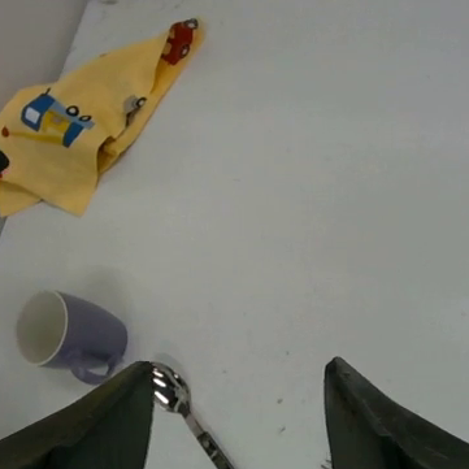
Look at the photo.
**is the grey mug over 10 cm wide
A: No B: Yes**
A

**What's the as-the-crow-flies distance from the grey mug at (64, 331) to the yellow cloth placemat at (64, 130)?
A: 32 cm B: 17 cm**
A

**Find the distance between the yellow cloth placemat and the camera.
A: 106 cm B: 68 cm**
B

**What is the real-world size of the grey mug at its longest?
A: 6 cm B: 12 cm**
B

